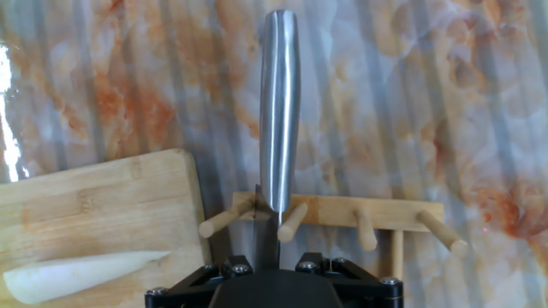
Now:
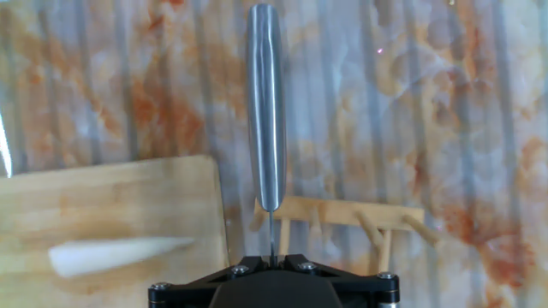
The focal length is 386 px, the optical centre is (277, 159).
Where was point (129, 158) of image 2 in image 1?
[96, 160]
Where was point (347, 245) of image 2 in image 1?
[356, 247]
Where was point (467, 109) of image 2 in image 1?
[495, 62]
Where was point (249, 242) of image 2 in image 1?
[237, 247]
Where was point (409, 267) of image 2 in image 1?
[440, 271]
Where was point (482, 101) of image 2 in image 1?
[513, 51]
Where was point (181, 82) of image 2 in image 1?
[148, 67]
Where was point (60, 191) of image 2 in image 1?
[21, 202]
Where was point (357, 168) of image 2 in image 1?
[361, 149]
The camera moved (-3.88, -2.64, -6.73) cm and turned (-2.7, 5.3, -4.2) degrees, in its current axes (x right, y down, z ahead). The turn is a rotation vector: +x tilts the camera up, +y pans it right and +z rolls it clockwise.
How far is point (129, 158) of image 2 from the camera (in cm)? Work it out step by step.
In image 1: (96, 160)
Lens distortion: small
Without the rotation = (96, 160) rotated by (2.7, -5.3, 4.2) degrees = (51, 126)
Parallax in x = 51 - 129 = -78 px
Pixels from centre = 51 - 277 = -226 px
Depth = (focal length * move right - pixels from centre * move ahead) / parallax = (386 * (-3.88) - (-226) * (-6.73)) / (-78) = (-1497.68 - 1520.98) / (-78) = -3018.66 / (-78) = 38.7 cm
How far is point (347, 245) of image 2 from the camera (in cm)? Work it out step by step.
In image 1: (356, 247)
Lens distortion: small
Without the rotation = (356, 247) rotated by (2.7, -5.3, 4.2) degrees = (313, 231)
Parallax in x = 313 - 347 = -34 px
Pixels from centre = 313 - 277 = 36 px
Depth = (focal length * move right - pixels from centre * move ahead) / parallax = (386 * (-3.88) - 36 * (-6.73)) / (-34) = (-1497.68 - (-242.28)) / (-34) = -1255.4 / (-34) = 36.9 cm
